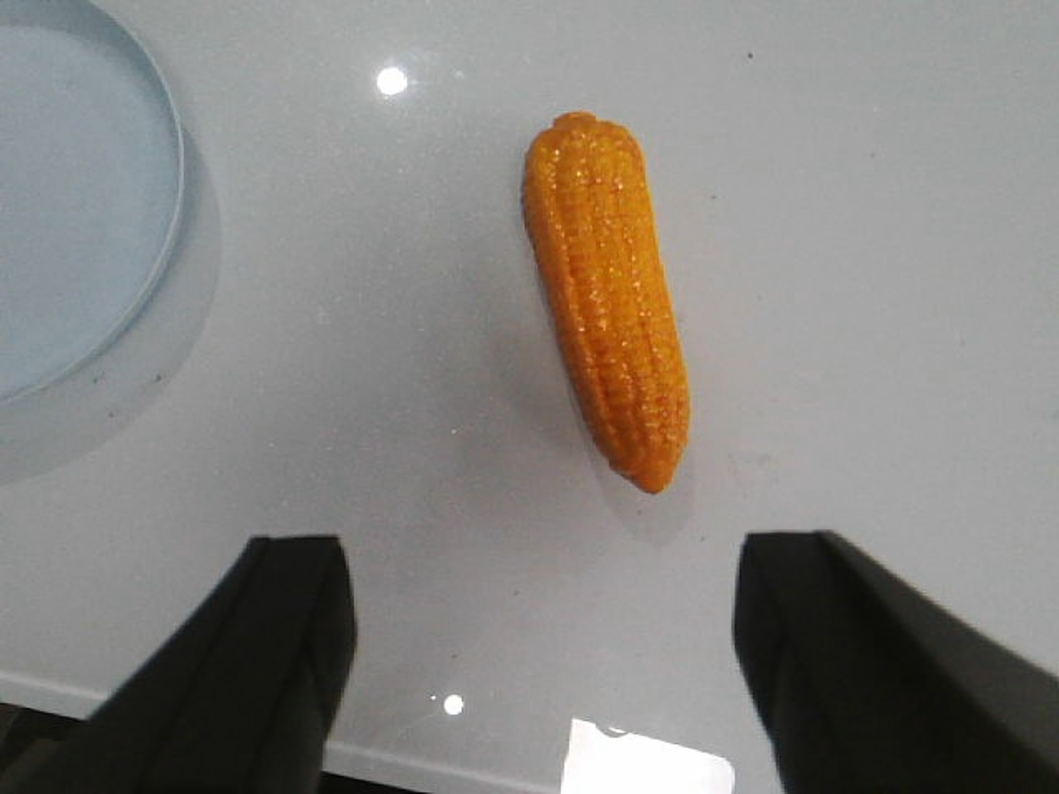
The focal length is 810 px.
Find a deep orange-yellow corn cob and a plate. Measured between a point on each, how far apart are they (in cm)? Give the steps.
Deep orange-yellow corn cob: pixel (586, 199), depth ~ 28.2 cm
Plate: pixel (90, 128), depth ~ 33.1 cm
Gap across the image ~ 20.0 cm
Depth gap = 33.1 - 28.2 = 4.9 cm
Straight-line distance = sqrt(gap across the image**2 + depth gap**2) = sqrt(20.0**2 + 4.9**2) = 20.6 cm
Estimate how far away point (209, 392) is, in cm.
31.0
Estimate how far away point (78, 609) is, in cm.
29.4
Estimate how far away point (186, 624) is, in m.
0.090
